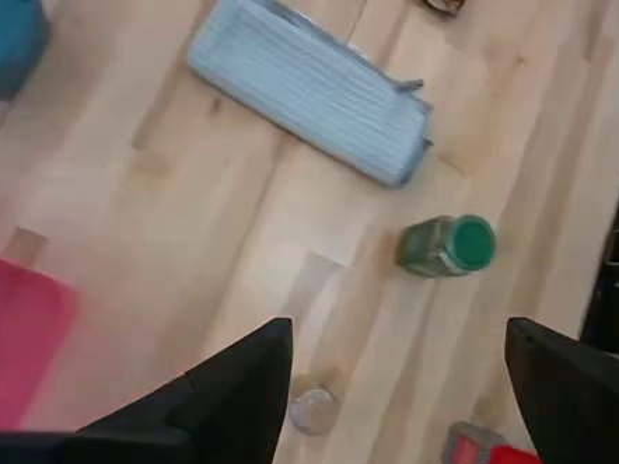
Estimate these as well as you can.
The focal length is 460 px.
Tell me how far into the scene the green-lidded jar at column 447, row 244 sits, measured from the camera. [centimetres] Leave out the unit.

35.0

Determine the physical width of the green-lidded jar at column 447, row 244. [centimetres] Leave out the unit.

4.9

